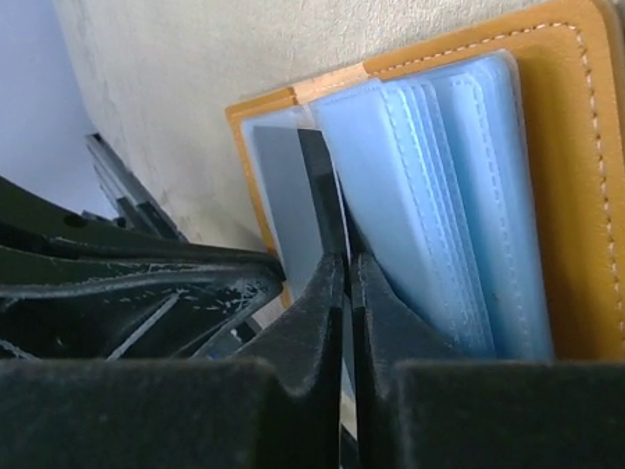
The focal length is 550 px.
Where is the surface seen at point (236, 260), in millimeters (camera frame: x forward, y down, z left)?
(196, 9, 26)

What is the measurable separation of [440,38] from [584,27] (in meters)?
0.03

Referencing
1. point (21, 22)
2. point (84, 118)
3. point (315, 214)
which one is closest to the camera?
point (315, 214)

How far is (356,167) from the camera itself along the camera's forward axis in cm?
11.8

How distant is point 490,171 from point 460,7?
0.03m

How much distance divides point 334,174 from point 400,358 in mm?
66

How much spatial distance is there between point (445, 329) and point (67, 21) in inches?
23.60

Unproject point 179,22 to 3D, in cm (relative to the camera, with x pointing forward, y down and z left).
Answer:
(23.6, -9.2, 5.7)

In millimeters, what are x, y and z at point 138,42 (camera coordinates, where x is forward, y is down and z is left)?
(319, -112, 101)

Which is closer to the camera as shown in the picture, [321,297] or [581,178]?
[581,178]

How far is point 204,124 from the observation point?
25.3cm

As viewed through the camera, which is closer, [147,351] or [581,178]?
[581,178]

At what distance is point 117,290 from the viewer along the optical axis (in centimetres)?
19.5

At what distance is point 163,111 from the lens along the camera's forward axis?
32.0 centimetres

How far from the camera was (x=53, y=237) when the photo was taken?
0.662 feet

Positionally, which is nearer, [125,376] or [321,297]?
[125,376]

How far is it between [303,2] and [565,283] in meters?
0.10

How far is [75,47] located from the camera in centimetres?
57.4

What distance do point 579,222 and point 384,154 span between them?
0.04m

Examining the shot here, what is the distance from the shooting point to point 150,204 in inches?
19.39

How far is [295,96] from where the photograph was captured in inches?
5.91

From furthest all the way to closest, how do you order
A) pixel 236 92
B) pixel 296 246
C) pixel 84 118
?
pixel 84 118
pixel 236 92
pixel 296 246

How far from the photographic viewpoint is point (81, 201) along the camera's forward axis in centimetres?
75.0
